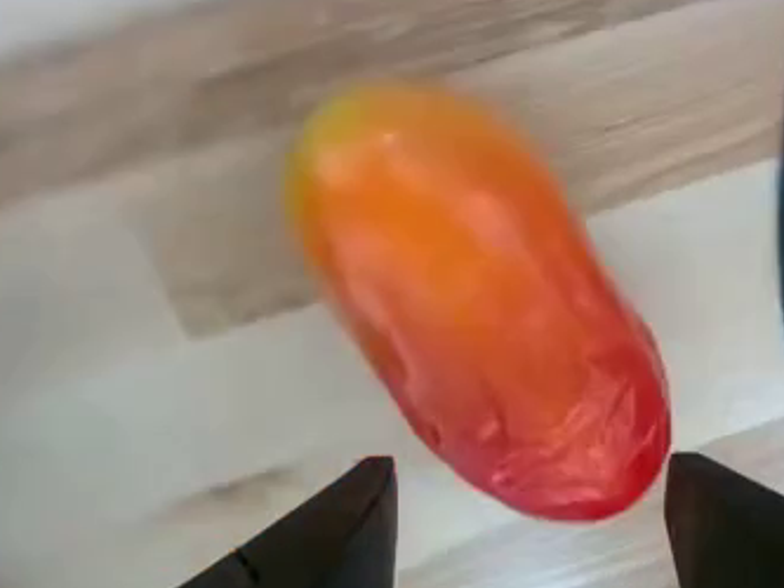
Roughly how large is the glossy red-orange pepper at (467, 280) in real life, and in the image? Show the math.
True span ≈ 10.1 cm
Opposite edges: (350, 91), (612, 513)
Apparent span = √((612 - 350)² + (513 - 91)²) = 497 px
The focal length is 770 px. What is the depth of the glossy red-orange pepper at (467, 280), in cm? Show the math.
Depth = focal length × true span / apparent span = 770 × 10.1 / 497 = 15.6 cm
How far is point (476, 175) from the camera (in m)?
0.134
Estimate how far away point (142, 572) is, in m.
0.223
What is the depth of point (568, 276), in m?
0.144
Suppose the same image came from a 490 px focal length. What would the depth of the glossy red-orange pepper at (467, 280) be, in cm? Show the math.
Depth = focal length × true span / apparent span = 490 × 10.1 / 497 = 10.0 cm
